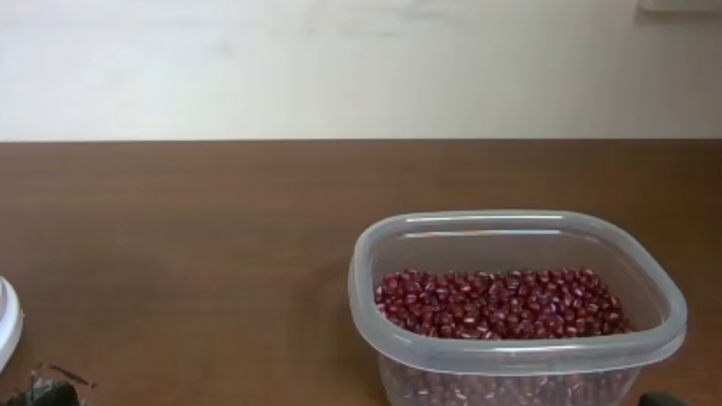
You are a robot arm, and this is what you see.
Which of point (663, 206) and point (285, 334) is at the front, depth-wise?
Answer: point (285, 334)
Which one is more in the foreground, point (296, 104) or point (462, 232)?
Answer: point (462, 232)
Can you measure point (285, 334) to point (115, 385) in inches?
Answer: approx. 4.0 inches
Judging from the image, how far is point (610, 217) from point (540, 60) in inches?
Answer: approx. 7.7 inches
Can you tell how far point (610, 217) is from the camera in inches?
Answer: approx. 19.3 inches
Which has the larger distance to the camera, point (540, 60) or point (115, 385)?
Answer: point (540, 60)
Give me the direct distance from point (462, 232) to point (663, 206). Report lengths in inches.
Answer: approx. 10.8 inches
